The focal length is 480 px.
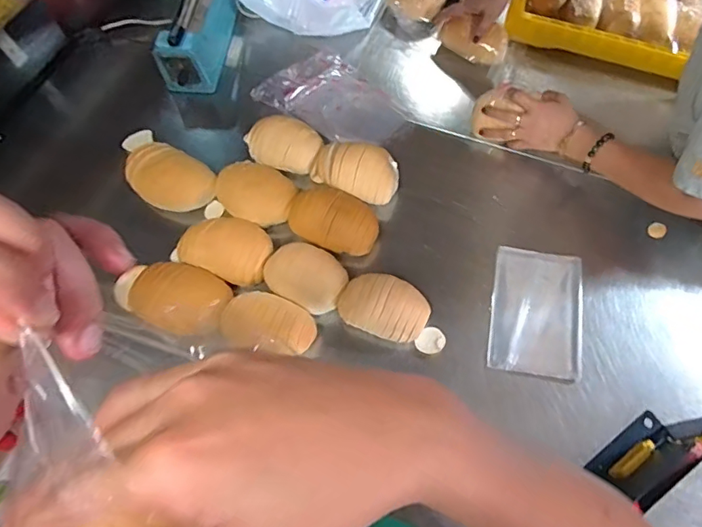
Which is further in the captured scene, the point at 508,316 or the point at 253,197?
the point at 253,197

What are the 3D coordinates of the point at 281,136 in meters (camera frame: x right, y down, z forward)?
(-0.104, -0.201, 0.777)

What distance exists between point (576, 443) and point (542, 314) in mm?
175

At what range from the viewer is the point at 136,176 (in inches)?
30.12

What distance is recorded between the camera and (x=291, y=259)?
0.671 meters

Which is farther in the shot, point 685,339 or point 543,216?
point 685,339

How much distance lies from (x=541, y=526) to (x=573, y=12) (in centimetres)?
88.4

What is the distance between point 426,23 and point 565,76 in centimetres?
28.0

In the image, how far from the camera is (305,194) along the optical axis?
727 millimetres

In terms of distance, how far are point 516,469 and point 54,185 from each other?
946mm

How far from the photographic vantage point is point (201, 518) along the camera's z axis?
6.63 inches

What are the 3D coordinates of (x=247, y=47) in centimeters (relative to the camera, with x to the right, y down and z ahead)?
(-21.7, -47.1, 107.9)

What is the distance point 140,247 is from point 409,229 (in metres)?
0.821

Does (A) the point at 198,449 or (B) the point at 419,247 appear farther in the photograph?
(B) the point at 419,247

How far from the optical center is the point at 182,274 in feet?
2.332

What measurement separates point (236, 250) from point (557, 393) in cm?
48.1

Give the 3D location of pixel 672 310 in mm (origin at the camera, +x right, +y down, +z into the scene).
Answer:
(968, 144, 1321)

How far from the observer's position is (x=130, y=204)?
1.270 metres

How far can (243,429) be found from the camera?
17.3 cm

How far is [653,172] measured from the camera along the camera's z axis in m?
0.590

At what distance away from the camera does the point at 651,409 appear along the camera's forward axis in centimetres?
60.0

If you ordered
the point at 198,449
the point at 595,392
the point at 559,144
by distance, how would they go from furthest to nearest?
the point at 559,144
the point at 595,392
the point at 198,449

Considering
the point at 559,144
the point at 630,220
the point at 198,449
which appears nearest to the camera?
the point at 198,449
